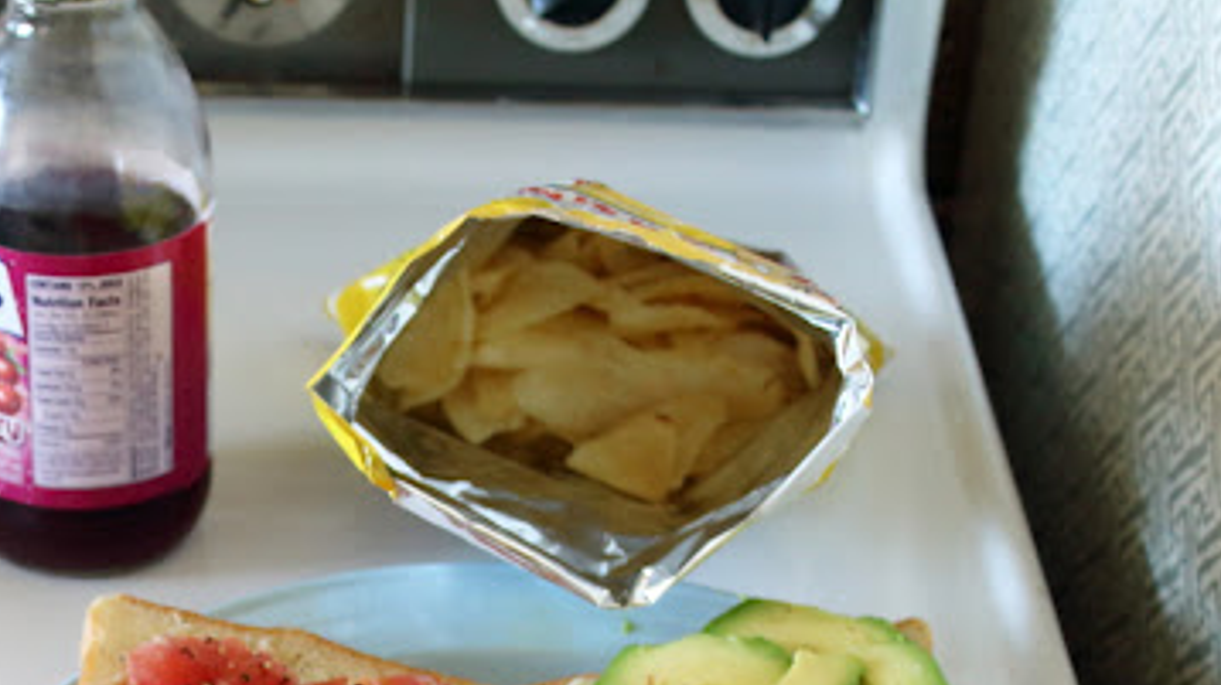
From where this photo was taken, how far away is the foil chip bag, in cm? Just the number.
82.6

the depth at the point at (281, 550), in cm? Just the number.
81.8

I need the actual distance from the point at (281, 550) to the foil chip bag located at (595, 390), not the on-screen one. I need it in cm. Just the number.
9.2

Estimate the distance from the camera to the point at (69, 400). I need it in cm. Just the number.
75.5

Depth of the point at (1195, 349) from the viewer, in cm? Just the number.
80.3

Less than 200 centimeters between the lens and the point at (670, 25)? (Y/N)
Y.

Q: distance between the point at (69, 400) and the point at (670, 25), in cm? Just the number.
26.1

